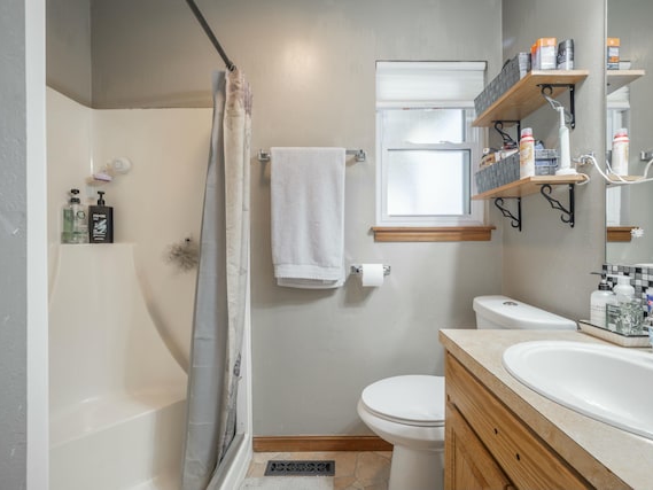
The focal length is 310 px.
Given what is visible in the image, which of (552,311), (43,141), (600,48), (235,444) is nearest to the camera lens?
(43,141)

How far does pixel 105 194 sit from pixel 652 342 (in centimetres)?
228

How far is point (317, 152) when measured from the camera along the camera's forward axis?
58.2 inches

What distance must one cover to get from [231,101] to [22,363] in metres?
1.01

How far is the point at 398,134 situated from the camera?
66.1 inches

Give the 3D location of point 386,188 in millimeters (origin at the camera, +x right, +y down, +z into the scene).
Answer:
(325, -304, 1663)

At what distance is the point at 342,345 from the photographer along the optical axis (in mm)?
1596

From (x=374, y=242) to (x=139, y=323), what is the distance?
4.21 ft

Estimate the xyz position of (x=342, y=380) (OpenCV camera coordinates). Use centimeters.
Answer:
(9, 70, 160)

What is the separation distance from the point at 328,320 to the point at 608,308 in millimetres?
1100

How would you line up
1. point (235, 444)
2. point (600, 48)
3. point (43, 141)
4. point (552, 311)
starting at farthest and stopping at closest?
point (235, 444)
point (552, 311)
point (600, 48)
point (43, 141)

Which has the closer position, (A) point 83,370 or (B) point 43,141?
(B) point 43,141

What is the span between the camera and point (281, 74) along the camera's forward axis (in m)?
1.57

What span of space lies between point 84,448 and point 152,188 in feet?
3.87

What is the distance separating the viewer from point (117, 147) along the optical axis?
1708 millimetres

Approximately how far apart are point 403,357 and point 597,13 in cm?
156

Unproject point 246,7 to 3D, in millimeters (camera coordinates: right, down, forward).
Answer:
(-403, -1199, 1576)

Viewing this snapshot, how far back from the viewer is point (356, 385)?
1597 millimetres

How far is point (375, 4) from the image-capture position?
156 cm

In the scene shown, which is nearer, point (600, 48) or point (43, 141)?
point (43, 141)

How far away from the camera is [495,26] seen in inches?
61.0

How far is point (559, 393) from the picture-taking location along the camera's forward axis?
0.57m
